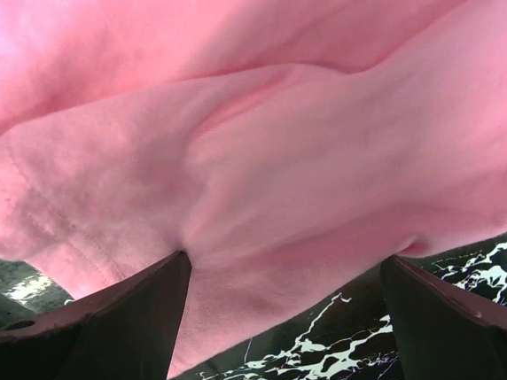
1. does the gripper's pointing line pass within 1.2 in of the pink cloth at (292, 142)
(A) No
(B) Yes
(A) No
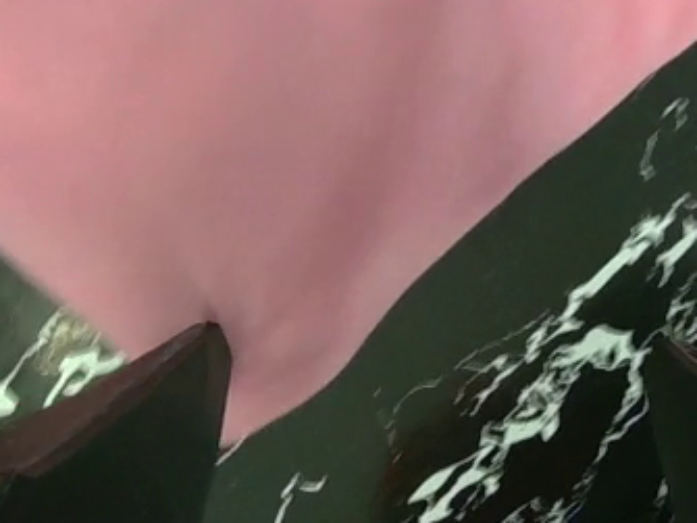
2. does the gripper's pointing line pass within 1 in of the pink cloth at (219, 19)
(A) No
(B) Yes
(A) No
